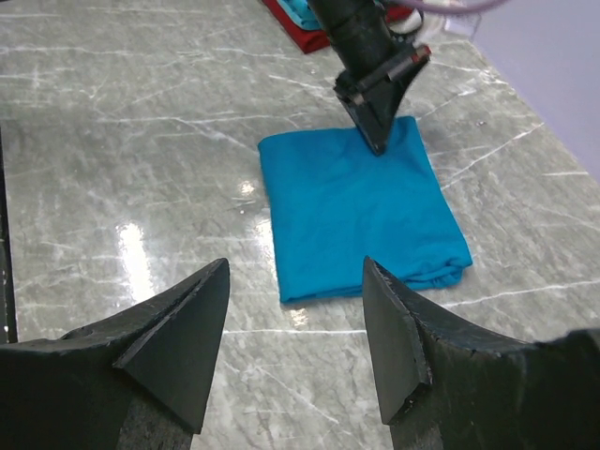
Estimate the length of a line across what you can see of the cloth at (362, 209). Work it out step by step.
Real size ≈ 20.8 cm
Edge pixels: (272, 222), (444, 199)
Apparent size = √((444 − 272)² + (222 − 199)²) = 174 px
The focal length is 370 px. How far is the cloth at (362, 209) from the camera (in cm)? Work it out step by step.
Depth = focal length × real size / apparent size = 370 × 20.8 / 174 = 44.2 cm
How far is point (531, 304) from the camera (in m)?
0.406
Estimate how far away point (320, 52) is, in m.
0.572
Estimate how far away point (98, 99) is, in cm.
50.9
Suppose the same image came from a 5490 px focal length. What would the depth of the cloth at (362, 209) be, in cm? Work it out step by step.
Depth = focal length × real size / apparent size = 5490 × 20.8 / 174 = 656.3 cm
